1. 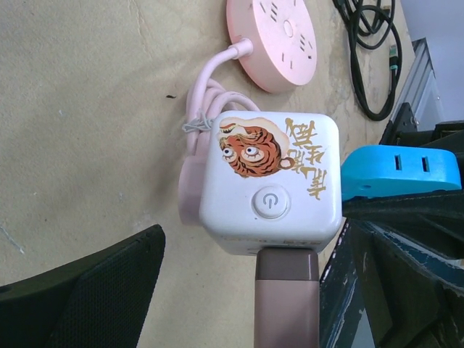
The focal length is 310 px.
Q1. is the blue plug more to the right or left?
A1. Right.

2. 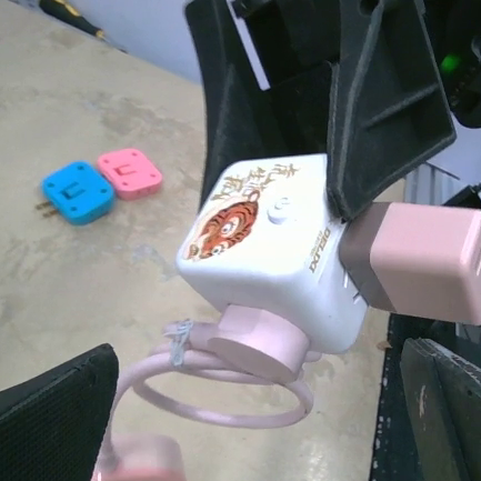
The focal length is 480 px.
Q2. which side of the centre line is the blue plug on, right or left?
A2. Left.

